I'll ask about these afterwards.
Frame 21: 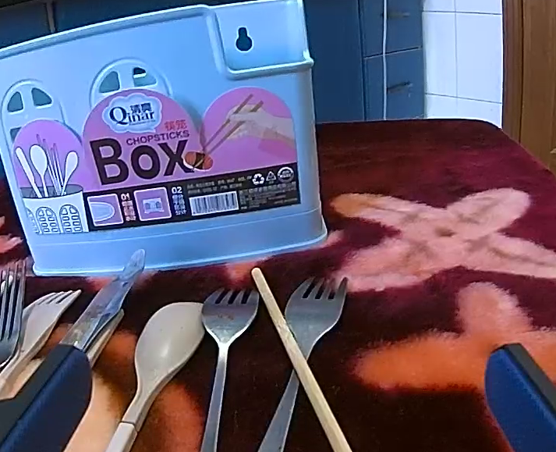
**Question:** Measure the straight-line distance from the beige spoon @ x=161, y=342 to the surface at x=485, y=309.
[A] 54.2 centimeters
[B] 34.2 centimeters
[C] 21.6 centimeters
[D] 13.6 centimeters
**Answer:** D

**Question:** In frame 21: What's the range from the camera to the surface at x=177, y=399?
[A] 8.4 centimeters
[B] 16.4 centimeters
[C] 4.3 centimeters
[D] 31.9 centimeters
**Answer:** B

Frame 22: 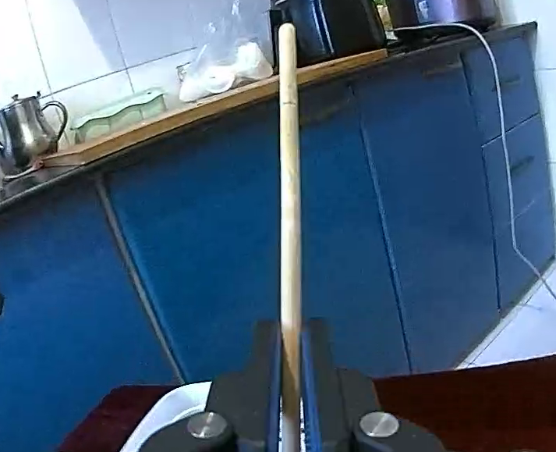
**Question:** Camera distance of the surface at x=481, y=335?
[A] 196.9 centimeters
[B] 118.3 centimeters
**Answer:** B

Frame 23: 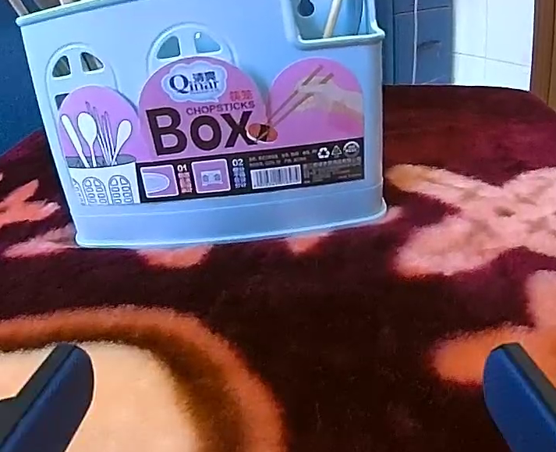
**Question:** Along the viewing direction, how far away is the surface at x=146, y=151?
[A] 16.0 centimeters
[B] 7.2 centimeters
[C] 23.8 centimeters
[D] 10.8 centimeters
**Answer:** C

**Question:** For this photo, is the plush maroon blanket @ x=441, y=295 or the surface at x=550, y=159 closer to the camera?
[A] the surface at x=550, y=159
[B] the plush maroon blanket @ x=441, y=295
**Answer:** B

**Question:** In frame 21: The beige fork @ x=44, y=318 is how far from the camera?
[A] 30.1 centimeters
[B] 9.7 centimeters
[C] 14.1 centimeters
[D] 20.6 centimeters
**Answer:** D

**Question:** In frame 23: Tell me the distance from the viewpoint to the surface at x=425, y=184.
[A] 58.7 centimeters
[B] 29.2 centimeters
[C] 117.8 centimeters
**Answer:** B

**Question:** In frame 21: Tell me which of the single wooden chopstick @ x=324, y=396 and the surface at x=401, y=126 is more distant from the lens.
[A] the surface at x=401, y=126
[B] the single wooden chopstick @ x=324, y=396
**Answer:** A

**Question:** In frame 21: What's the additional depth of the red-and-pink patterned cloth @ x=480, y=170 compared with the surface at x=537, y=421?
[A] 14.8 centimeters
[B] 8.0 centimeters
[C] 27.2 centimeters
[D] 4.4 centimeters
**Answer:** C

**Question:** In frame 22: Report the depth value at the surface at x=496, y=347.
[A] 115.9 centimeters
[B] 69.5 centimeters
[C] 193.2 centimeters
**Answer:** A

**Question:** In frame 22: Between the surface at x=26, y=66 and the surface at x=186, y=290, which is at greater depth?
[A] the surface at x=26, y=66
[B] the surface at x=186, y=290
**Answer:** A

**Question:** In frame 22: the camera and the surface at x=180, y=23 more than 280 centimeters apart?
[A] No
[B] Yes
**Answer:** A

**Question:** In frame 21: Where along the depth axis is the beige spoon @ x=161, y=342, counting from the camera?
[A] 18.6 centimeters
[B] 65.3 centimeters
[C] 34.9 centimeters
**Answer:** A

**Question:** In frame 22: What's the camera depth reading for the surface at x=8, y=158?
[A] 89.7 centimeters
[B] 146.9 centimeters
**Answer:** A

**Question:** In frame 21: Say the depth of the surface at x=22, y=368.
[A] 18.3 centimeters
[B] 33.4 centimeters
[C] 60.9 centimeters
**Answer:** A

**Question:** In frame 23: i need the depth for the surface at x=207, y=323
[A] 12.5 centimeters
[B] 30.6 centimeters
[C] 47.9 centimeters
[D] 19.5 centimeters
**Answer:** D

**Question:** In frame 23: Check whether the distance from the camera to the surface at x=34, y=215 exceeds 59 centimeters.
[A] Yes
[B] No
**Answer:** B

